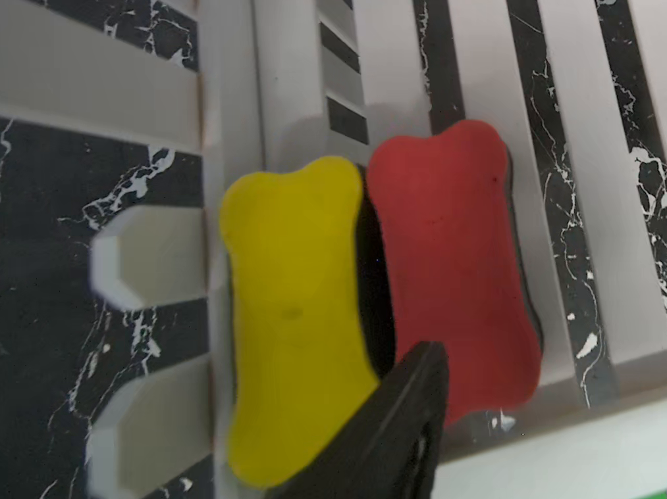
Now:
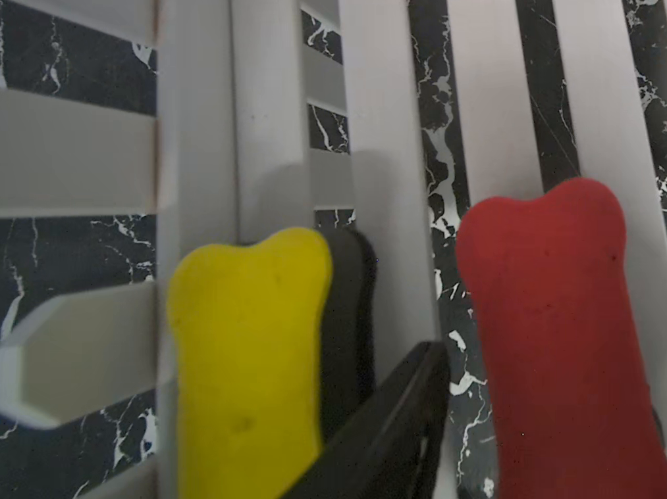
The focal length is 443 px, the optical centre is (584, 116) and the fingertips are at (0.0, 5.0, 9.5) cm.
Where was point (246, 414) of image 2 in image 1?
[294, 305]
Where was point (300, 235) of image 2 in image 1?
[334, 161]
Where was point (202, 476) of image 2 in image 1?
[257, 355]
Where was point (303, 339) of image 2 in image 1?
[341, 244]
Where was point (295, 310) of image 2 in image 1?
[332, 221]
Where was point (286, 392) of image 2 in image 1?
[328, 287]
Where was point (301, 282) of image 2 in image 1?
[336, 199]
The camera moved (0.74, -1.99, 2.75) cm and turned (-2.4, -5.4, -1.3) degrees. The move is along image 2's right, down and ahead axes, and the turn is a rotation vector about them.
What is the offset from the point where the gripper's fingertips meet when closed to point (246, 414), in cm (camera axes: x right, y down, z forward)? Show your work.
Match in image 1: (294, 305)
Lens distortion: small
With the camera's turn undone = (294, 305) rotated by (2.4, 5.4, 1.3) degrees = (351, 268)
Shift in y = 268 − 414 = -146 px
Pixels from centre = 268 − 116 = 152 px
Depth = (focal length × move down − pixels from centre × move ahead) ÷ shift = (443 × (-1.99) − 152 × 2.75) ÷ (-146) = (-881.57 − 418) ÷ (-146) = -1299.57 ÷ (-146) = 8.9 cm
Right of the camera ≈ -6.8 cm
Down from the camera ≈ 5.6 cm
From the fingertips = (right, down, depth) − fingertips = (-6.8, 5.6, 8.9) − (0.0, 5.0, 9.5) = (-6.8, 0.6, -0.6) cm
Between the fingers? no
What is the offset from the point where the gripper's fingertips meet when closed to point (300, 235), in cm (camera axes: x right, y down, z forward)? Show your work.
Match in image 1: (334, 161)
Lens distortion: small
With the camera's turn undone = (334, 161) rotated by (2.4, 5.4, 1.3) degrees = (386, 136)
Shift in y = 136 − 235 = -99 px
Pixels from centre = 136 − 116 = 20 px
Depth = (focal length × move down − pixels from centre × move ahead) ÷ shift = (443 × (-1.99) − 20 × 2.75) ÷ (-99) = (-881.57 − 55) ÷ (-99) = -936.57 ÷ (-99) = 9.5 cm
Right of the camera = (x − centre x) × depth ÷ focal length = (300 − 584) × 9.5 ÷ 443 = -6.1 cm
Down from the camera = (y − centre y) × depth ÷ focal length = (235 − 116) × 9.5 ÷ 443 = 2.6 cm
From the fingertips = (right, down, depth) − fingertips = (-6.1, 2.6, 9.5) − (0.0, 5.0, 9.5) = (-6.1, -2.4, 0.0) cm
Between the fingers? no
